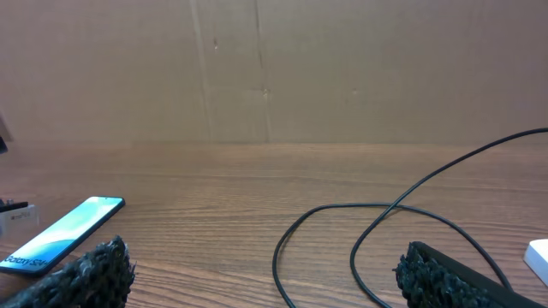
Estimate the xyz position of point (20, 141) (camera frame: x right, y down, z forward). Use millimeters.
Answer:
(-771, -35, 847)

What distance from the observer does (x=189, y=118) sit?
682 mm

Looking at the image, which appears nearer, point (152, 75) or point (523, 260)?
point (523, 260)

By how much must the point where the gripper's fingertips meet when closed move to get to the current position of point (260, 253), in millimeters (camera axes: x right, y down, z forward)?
(-13, 91, 251)

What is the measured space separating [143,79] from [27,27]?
321 millimetres

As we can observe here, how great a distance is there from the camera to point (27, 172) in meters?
0.635

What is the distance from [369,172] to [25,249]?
53.6cm

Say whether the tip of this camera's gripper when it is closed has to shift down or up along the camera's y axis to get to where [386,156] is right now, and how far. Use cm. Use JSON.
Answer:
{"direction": "up", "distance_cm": 2.8}

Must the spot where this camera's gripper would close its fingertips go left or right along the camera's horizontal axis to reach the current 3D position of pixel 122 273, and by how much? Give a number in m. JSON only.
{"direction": "left", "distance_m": 0.047}

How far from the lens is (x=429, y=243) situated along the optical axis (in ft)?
1.096

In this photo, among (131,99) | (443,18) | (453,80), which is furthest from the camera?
(131,99)

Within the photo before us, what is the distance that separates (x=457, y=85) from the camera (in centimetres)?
52.2

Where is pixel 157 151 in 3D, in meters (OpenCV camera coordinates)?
(-0.279, -0.005, 0.676)

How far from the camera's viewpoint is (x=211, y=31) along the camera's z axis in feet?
1.928

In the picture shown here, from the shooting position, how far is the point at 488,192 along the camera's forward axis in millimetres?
412

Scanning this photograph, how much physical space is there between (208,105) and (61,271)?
2.016 ft

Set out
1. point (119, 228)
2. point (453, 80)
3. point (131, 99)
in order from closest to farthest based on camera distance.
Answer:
point (119, 228), point (453, 80), point (131, 99)

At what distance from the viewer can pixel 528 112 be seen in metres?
0.512

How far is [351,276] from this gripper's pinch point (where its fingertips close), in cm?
24.7

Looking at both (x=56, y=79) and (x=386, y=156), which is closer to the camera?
(x=386, y=156)

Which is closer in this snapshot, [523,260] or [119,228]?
[523,260]

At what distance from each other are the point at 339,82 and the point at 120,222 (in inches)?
18.64

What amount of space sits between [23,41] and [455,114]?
1.023m

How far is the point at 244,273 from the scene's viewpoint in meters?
0.321

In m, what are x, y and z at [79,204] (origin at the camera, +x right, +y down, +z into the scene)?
(-0.341, 0.091, 0.488)

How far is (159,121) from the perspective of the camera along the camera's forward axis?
70.5 centimetres

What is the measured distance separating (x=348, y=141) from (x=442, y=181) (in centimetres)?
21.1
